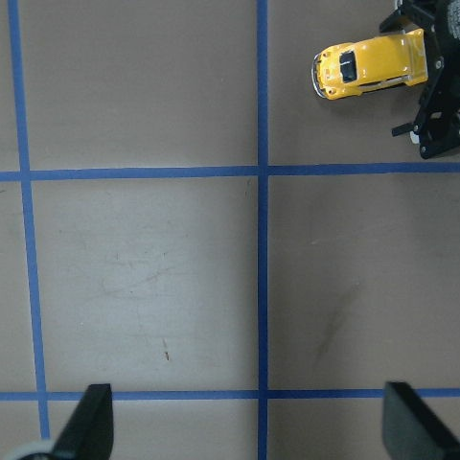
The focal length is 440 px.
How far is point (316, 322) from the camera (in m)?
0.470
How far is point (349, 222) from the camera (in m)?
0.454
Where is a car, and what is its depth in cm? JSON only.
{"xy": [380, 62], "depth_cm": 39.2}
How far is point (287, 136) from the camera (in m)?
0.442
